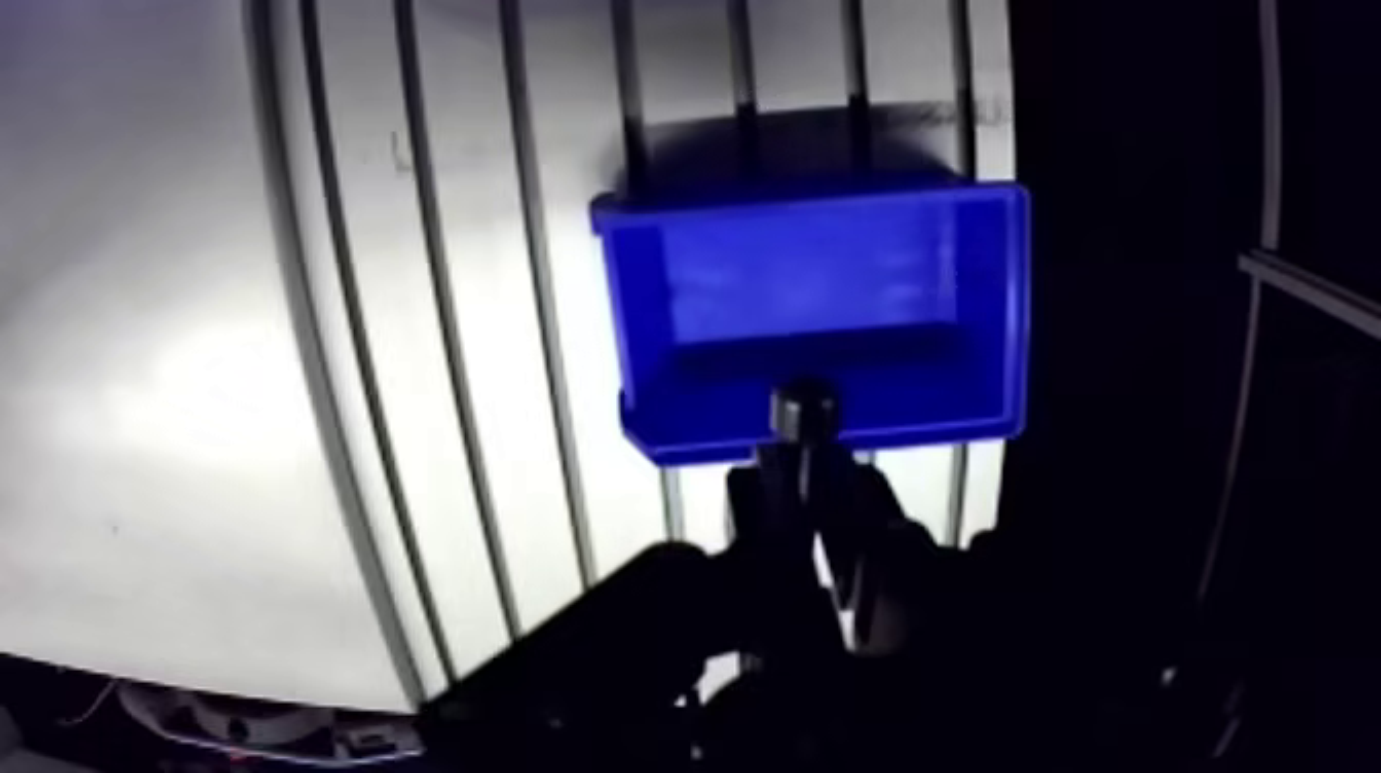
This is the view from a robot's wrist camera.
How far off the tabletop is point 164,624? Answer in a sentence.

Its height is 0.0 centimeters.

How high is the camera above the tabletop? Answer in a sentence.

It's 35.5 centimeters up.

